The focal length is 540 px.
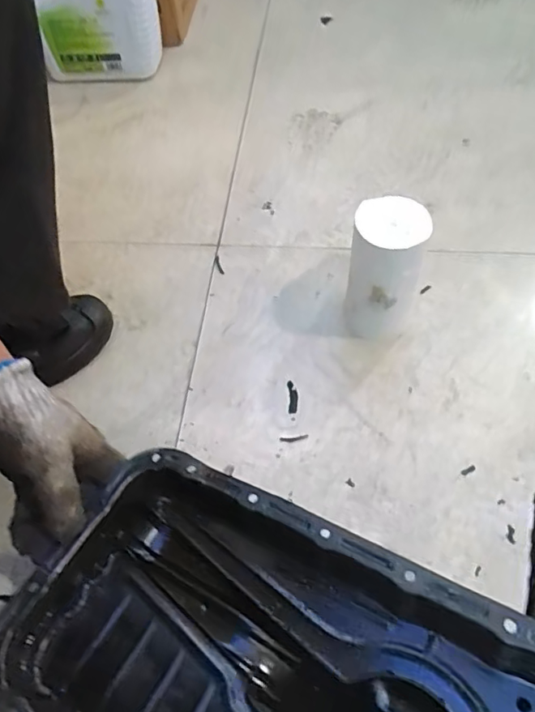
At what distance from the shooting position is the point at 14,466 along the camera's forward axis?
397mm

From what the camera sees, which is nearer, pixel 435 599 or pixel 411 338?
pixel 435 599

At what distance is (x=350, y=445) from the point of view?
546 mm

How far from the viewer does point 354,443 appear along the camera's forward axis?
547 millimetres

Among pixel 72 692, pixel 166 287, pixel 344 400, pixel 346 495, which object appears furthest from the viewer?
pixel 166 287

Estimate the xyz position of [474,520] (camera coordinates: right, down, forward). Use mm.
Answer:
(190, 150, 500)

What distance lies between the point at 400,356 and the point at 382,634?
31.3 centimetres

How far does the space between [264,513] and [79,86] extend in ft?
2.783

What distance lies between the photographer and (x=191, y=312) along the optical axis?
0.649 metres

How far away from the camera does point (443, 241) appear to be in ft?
2.301

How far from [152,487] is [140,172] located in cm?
55.3

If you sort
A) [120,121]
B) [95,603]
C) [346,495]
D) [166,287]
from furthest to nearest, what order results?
[120,121], [166,287], [346,495], [95,603]

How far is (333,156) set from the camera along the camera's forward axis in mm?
794

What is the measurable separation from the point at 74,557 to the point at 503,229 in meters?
0.628

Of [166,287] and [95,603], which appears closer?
[95,603]

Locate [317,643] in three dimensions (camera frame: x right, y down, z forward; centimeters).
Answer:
(3.3, 19.2, 36.5)

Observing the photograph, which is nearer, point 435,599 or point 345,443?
point 435,599

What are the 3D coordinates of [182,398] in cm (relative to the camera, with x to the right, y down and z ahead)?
(-9.3, 4.7, 58.5)

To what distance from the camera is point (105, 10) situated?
2.708 feet

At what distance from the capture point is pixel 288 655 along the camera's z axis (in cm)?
39.1

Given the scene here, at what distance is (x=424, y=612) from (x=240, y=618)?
0.447 feet

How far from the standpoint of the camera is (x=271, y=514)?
392 millimetres

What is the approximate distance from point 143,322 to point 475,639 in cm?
46.5
